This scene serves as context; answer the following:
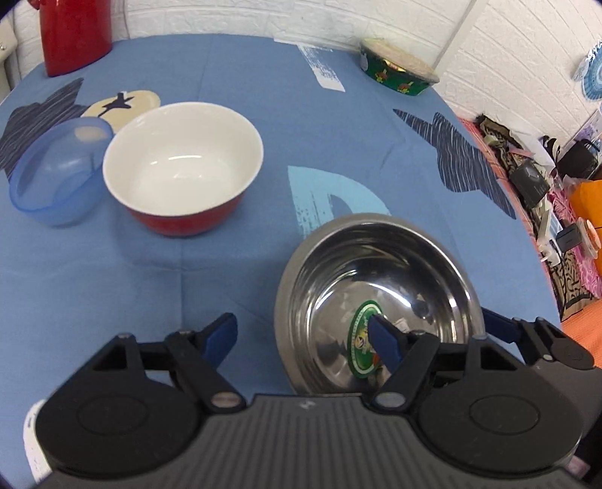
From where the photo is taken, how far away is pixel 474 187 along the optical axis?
338 millimetres

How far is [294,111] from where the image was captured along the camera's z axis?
298mm

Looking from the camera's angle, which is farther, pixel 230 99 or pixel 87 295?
pixel 230 99

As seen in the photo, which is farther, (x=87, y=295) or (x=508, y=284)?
(x=508, y=284)

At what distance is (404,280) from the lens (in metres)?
0.192

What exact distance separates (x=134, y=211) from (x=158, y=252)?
0.050m

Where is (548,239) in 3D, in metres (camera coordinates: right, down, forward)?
(0.529, -0.025, 0.458)

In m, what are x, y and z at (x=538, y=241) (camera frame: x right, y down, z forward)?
(0.514, -0.021, 0.478)

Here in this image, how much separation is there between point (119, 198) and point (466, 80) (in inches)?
30.59

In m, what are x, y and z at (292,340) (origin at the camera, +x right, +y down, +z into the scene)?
(-0.008, 0.041, 0.123)

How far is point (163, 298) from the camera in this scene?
16.4cm

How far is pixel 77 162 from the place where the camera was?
0.188 m

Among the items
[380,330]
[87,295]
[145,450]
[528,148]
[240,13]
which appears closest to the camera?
[145,450]

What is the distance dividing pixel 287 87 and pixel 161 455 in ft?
1.262

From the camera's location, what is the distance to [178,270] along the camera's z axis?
0.176 metres

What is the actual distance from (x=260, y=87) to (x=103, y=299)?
297mm

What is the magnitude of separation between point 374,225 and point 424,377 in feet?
0.375

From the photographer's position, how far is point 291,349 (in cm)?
11.9

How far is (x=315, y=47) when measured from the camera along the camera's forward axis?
0.440m

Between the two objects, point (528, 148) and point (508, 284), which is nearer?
point (508, 284)

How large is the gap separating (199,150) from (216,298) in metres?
0.116

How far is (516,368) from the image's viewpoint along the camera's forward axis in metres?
0.063

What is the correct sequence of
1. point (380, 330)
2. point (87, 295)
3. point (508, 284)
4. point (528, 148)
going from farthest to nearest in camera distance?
1. point (528, 148)
2. point (508, 284)
3. point (87, 295)
4. point (380, 330)
